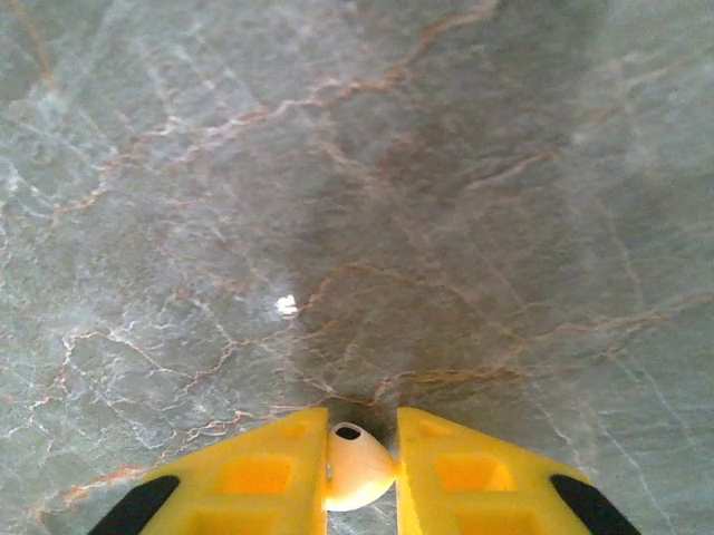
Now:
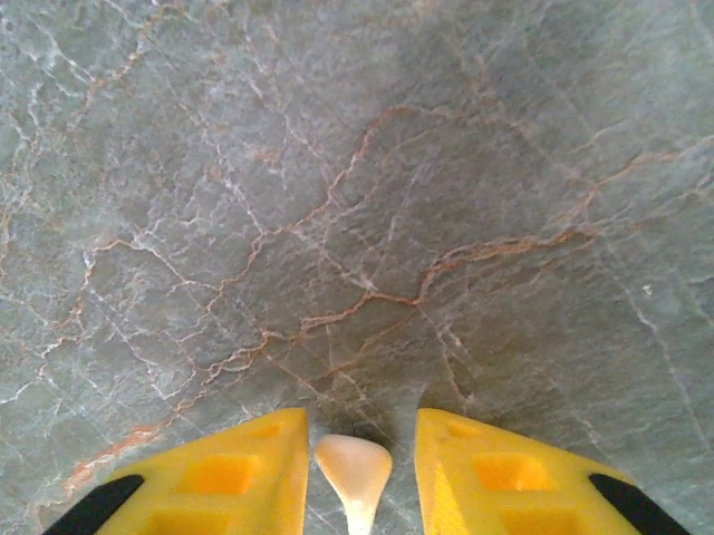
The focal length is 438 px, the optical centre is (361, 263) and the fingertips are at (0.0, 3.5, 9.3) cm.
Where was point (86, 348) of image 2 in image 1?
[72, 406]
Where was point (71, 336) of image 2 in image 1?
[58, 396]
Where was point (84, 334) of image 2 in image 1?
[69, 397]
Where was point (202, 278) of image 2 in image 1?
[178, 368]
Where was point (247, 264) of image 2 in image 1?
[218, 363]
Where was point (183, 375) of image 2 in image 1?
[165, 433]
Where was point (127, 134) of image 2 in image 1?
[96, 253]
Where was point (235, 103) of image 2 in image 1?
[200, 242]
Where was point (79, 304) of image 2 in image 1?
[63, 375]
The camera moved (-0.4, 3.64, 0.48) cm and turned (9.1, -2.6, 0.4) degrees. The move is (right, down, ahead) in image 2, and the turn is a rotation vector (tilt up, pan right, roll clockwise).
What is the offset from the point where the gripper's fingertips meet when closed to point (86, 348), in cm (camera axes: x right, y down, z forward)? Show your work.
In image 1: (72, 406)
Lens distortion: small
Corrected for the turn = (72, 406) rotated by (-9.1, 2.6, -0.4) degrees = (83, 484)
Parallax in y = 484 - 348 = 136 px
Pixels from centre = 484 - 263 = 221 px
Depth = (focal length * move down - pixels from centre * move ahead) / parallax = (438 * 3.64 - 221 * 0.48) / 136 = (1594.32 - 106.08) / 136 = 1488.24 / 136 = 10.9 cm
Right of the camera = (x - centre x) * depth / focal length = (86 - 361) * 10.9 / 438 = -6.8 cm
Down from the camera = (y - centre y) * depth / focal length = (348 - 263) * 10.9 / 438 = 2.1 cm
Offset = (right, down, depth) - fingertips = (-6.8, 2.1, 10.9) - (0.0, 3.5, 9.3) = (-6.8, -1.4, 1.6) cm
Between the fingers? no
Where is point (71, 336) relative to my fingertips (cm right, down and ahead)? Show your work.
In image 1: (58, 396)
Lens distortion: small
Corrected for the turn = (58, 396) rotated by (-9.1, 2.6, -0.4) degrees = (70, 473)
Parallax in y = 473 - 336 = 137 px
Pixels from centre = 473 - 263 = 210 px
Depth = (focal length * move down - pixels from centre * move ahead) / parallax = (438 * 3.64 - 210 * 0.48) / 137 = (1594.32 - 100.8) / 137 = 1493.52 / 137 = 10.9 cm
Right of the camera = (x - centre x) * depth / focal length = (71 - 361) * 10.9 / 438 = -7.2 cm
Down from the camera = (y - centre y) * depth / focal length = (336 - 263) * 10.9 / 438 = 1.8 cm
Offset = (right, down, depth) - fingertips = (-7.2, 1.8, 10.9) - (0.0, 3.5, 9.3) = (-7.2, -1.7, 1.6) cm
Between the fingers? no
